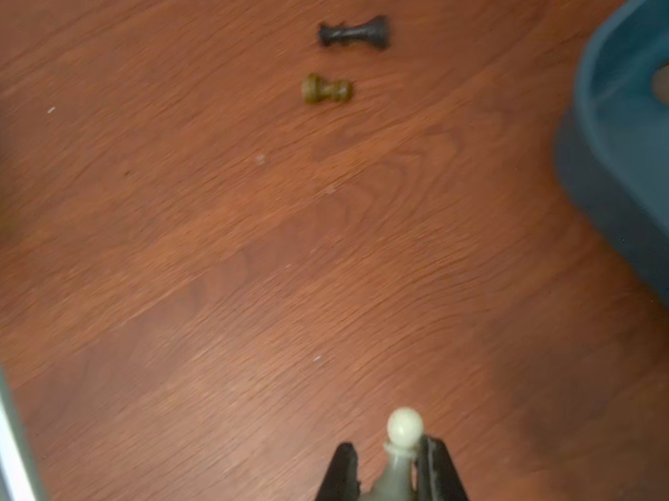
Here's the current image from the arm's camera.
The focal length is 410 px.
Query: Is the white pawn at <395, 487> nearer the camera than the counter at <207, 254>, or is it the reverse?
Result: white pawn
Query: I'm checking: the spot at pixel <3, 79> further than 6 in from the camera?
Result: yes
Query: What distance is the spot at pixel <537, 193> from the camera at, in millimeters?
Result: 226
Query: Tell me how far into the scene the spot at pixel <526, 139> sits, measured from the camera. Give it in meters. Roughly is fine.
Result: 0.23
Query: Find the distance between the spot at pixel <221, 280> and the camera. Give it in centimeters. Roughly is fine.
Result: 24
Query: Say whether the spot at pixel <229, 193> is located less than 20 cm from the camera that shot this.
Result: no
